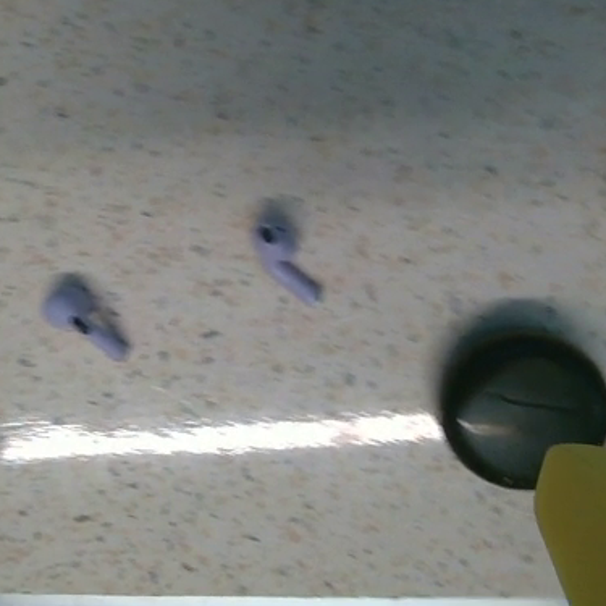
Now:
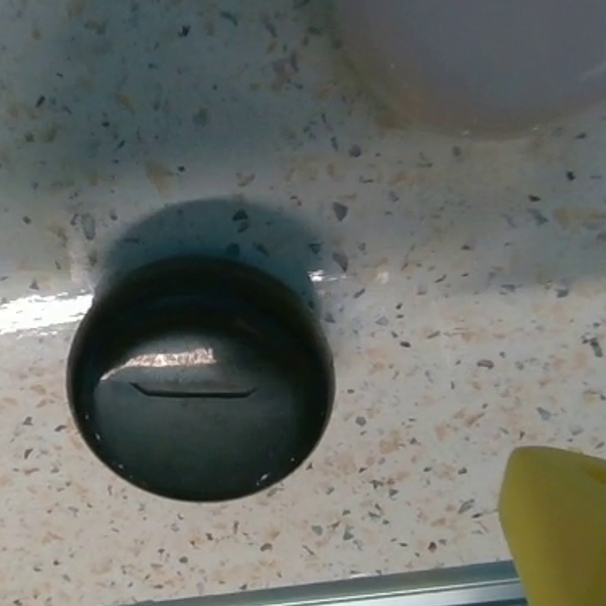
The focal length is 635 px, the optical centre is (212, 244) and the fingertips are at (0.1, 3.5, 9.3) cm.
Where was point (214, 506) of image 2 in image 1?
[495, 518]
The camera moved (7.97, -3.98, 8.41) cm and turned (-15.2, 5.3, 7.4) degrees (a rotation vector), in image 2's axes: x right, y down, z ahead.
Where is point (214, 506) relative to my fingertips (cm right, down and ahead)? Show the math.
Match in image 1: (495, 518)
Lens distortion: small
Without the rotation = (495, 518) rotated by (15.2, -5.3, -7.4) degrees = (431, 299)
Shift in x = 431 - 214 = 217 px
Pixels from centre = 431 - 212 = 219 px
Depth = (focal length * move right - pixels from centre * move ahead) / shift = (635 * 7.97 - 219 * 8.41) / 217 = (5060.95 - 1841.79) / 217 = 3219.16 / 217 = 14.8 cm
Right of the camera = (x - centre x) * depth / focal length = (214 - 212) * 14.8 / 635 = 0.0 cm
Down from the camera = (y - centre y) * depth / focal length = (506 - 244) * 14.8 / 635 = 6.1 cm
Offset = (right, down, depth) - fingertips = (0.0, 6.1, 14.8) - (0.1, 3.5, 9.3) = (-0.1, 2.6, 5.5) cm
Between the fingers? no
